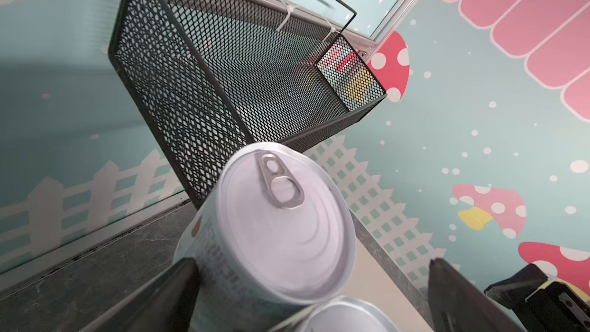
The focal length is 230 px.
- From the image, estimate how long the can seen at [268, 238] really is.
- ~7.8 centimetres
